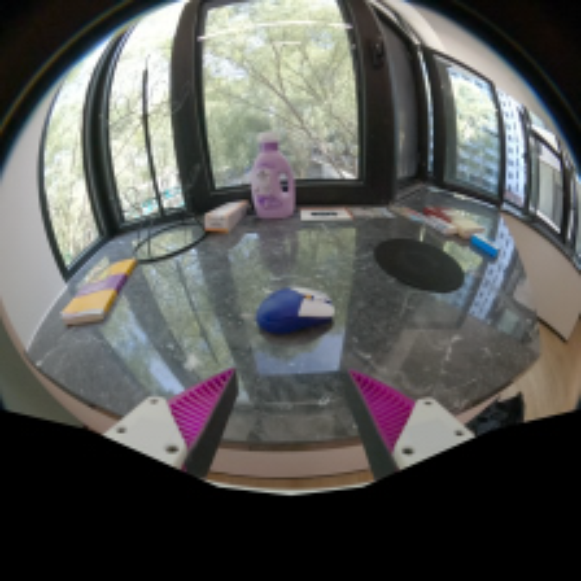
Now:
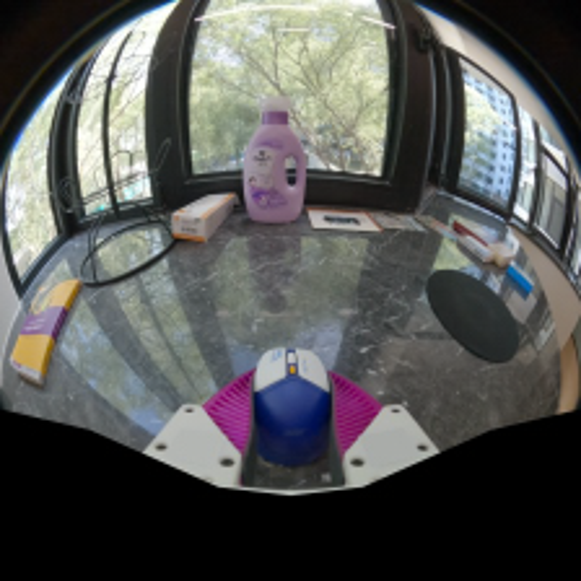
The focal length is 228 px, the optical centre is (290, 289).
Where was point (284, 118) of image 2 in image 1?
[275, 146]
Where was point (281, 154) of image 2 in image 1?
[275, 171]
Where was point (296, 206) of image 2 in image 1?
[289, 206]
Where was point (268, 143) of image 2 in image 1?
[266, 165]
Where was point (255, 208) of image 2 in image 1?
[261, 209]
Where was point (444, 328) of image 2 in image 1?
[382, 269]
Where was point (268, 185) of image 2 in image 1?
[268, 193]
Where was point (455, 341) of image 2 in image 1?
[389, 275]
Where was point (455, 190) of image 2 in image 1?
[443, 185]
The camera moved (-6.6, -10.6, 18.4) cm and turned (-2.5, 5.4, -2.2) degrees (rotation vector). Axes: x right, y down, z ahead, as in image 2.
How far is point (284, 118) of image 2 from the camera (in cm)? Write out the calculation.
Match in image 1: (275, 146)
Lens distortion: too large to triangulate
Estimated depth ≈ 34.3 cm
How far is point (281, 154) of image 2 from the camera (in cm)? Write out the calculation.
Match in image 1: (275, 171)
Lens distortion: too large to triangulate
Estimated depth ≈ 37.8 cm
